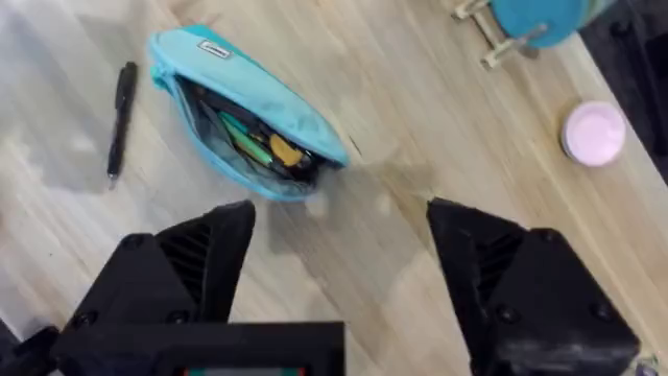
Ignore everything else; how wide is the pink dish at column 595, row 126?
About 8 cm

